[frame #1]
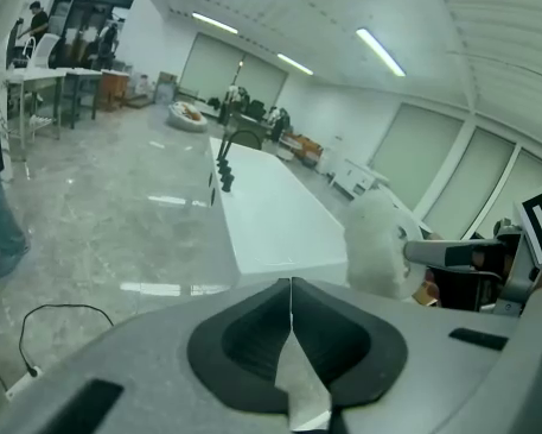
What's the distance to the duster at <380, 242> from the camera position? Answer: About 0.6 feet
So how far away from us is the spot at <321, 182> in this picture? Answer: About 12.9 feet
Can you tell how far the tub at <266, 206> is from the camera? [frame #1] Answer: About 3.0 feet
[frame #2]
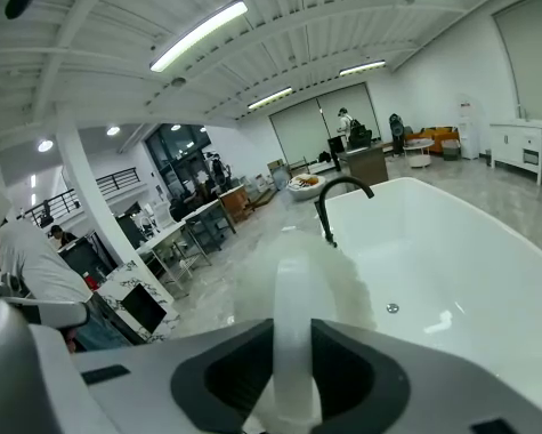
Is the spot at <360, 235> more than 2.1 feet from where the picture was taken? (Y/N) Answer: Y
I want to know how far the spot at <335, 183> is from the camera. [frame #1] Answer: About 13.1 feet
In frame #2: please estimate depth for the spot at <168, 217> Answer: About 9.1 feet
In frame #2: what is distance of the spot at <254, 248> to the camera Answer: About 8.0 feet
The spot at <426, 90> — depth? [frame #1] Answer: About 7.2 feet
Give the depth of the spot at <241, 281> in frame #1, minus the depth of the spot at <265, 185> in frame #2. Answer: -18.3 feet
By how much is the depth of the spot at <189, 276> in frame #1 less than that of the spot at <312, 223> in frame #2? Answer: 4.3 feet
